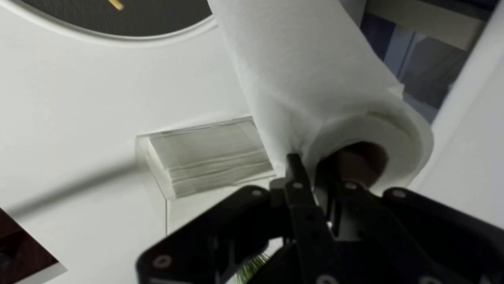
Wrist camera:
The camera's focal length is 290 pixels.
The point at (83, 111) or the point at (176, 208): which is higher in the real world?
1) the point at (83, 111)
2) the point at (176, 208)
2
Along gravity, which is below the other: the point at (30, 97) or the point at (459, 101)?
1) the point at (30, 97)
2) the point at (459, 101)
1
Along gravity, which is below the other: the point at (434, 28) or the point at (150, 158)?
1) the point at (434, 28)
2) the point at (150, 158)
2
